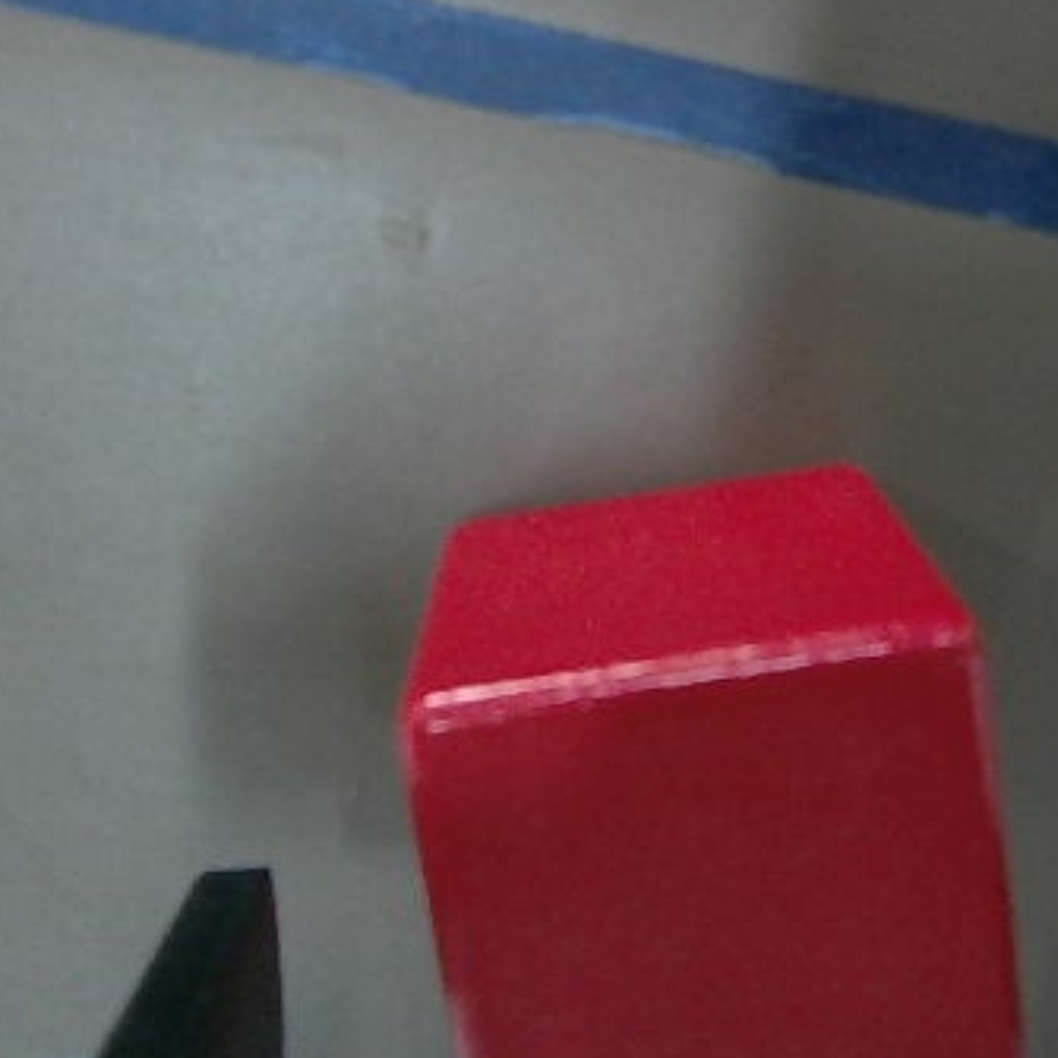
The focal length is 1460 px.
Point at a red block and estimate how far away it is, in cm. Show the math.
Position in the image: (699, 737)
Edge pixels: (422, 851), (993, 786)
Apparent size = √((993 - 422)² + (851 - 786)²) = 575 px
Real size ≈ 4.8 cm
Depth = focal length × real size / apparent size = 1460 × 4.8 / 575 = 12.2 cm
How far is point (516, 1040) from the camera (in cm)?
12.6
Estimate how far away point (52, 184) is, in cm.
15.8
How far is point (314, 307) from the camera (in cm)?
16.1
